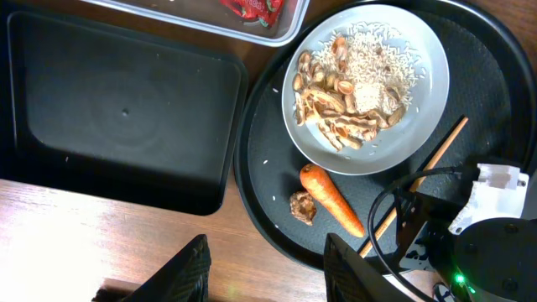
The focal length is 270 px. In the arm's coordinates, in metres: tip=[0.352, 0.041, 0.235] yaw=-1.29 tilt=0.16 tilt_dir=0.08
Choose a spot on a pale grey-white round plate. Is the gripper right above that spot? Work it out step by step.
Pale grey-white round plate: pixel (398, 141)
Spot straight below the gripper: (262, 120)
Gap right in the image ≈ 0.166 m
Gap up in the image ≈ -0.025 m
Image right, in the arm's axes = (cos(yaw), sin(yaw)) = (cos(-1.29), sin(-1.29)) = (0.277, -0.961)
Image up, in the arm's axes = (-sin(yaw), cos(yaw)) = (0.961, 0.277)
Move = gap right × image right + gap up × image up = 0.166 × (0.277, -0.961) + (-0.025) × (0.961, 0.277) = (0.022, -0.166) m
Target = tip + move = (0.352, 0.041) + (0.022, -0.166) = (0.374, -0.125) m
Length of the move = √(0.022² + (-0.166)²) = 0.167 m
Lined up (within 0.02 m)? 0.167 ≥ 0.02, so no
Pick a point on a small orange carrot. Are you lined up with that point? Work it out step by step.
Small orange carrot: pixel (315, 180)
Spot straight below the gripper: (262, 120)
Gap right in the image ≈ 0.064 m
Gap up in the image ≈ -0.067 m
Image right, in the arm's axes = (cos(yaw), sin(yaw)) = (cos(-1.29), sin(-1.29)) = (0.277, -0.961)
Image up, in the arm's axes = (-sin(yaw), cos(yaw)) = (0.961, 0.277)
Move = gap right × image right + gap up × image up = 0.064 × (0.277, -0.961) + (-0.067) × (0.961, 0.277) = (-0.047, -0.080) m
Target = tip + move = (0.352, 0.041) + (-0.047, -0.080) = (0.305, -0.039) m
Length of the move = √((-0.047)² + (-0.080)²) = 0.093 m
Lined up (within 0.02 m)? 0.093 ≥ 0.02, so no
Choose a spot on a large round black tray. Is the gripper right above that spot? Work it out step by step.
Large round black tray: pixel (492, 82)
Spot straight below the gripper: (262, 120)
Gap right in the image ≈ 0.273 m
Gap up in the image ≈ 0.046 m
Image right, in the arm's axes = (cos(yaw), sin(yaw)) = (cos(-1.29), sin(-1.29)) = (0.277, -0.961)
Image up, in the arm's axes = (-sin(yaw), cos(yaw)) = (0.961, 0.277)
Move = gap right × image right + gap up × image up = 0.273 × (0.277, -0.961) + 0.046 × (0.961, 0.277) = (0.120, -0.250) m
Target = tip + move = (0.352, 0.041) + (0.120, -0.250) = (0.472, -0.209) m
Length of the move = √(0.120² + (-0.250)²) = 0.277 m
Lined up (within 0.02 m)? 0.277 ≥ 0.02, so no
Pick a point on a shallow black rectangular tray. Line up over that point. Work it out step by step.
Shallow black rectangular tray: pixel (122, 101)
Spot straight below the gripper: (262, 120)
Gap right in the image ≈ -0.161 m
Gap up in the image ≈ 0.022 m
Image right, in the arm's axes = (cos(yaw), sin(yaw)) = (cos(-1.29), sin(-1.29)) = (0.277, -0.961)
Image up, in the arm's axes = (-sin(yaw), cos(yaw)) = (0.961, 0.277)
Move = gap right × image right + gap up × image up = -0.161 × (0.277, -0.961) + 0.022 × (0.961, 0.277) = (-0.023, 0.161) m
Target = tip + move = (0.352, 0.041) + (-0.023, 0.161) = (0.329, 0.202) m
Length of the move = √((-0.023)² + 0.161²) = 0.163 m
Lined up before the move (within 0.02 m)? 0.163 ≥ 0.02, so no
